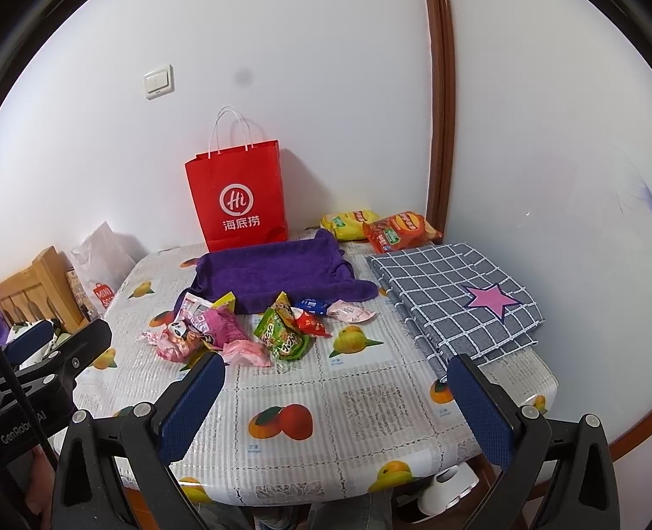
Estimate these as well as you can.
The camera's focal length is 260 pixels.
Q1. What's the distance to pixel [517, 380] from the camera position?
A1. About 28.6cm.

Q2. Tell me how far into the scene pixel [476, 185] sits, measured from the camera.
A2. About 60.7cm.

Q3. Hey, which is nearer the camera, pixel [369, 160] or pixel [202, 101]?
A3. Pixel [202, 101].

Q4. how far away is pixel [497, 90] from the camera in this shot
A4. About 41.4cm.

Q5. What's the as-the-crow-flies distance from pixel [329, 234] to pixel [497, 90]?
A5. About 56.9cm.

Q6. How far away does pixel [155, 141] sit from the point where this was shot?
A6. About 57.4cm.

